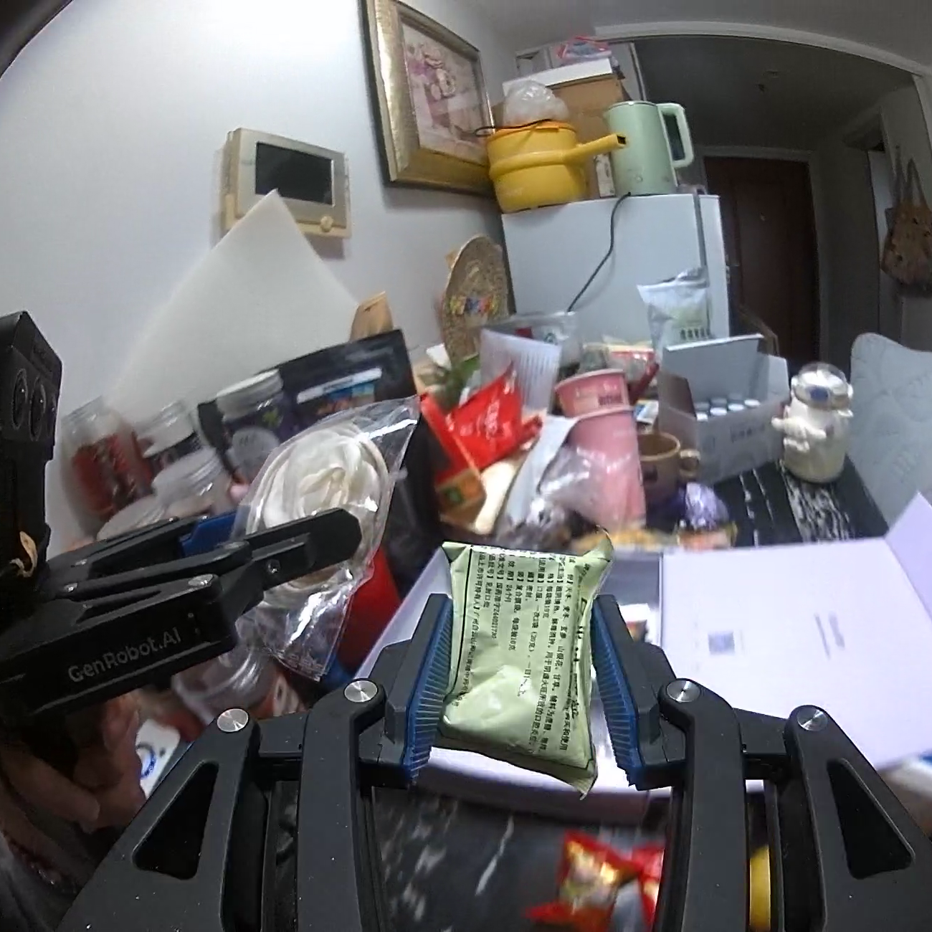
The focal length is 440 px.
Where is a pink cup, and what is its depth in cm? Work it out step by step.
Location: (601, 389)
Edge pixels: (559, 399), (627, 384)
Span in pixels = √((627 − 559)² + (399 − 384)²) = 70 px
Real span ≈ 7.8 cm
Distance from the camera = focal length × real span / span in pixels = 440 × 7.8 / 70 = 49.0 cm
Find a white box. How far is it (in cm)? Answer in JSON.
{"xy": [740, 441], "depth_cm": 57.0}
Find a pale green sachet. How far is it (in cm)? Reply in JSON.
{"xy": [517, 703], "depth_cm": 10.4}
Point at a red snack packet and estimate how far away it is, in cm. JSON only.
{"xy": [596, 865], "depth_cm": 17.9}
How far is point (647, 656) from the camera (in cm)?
8.8
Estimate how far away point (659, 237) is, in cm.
82.5
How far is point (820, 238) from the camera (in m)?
2.505
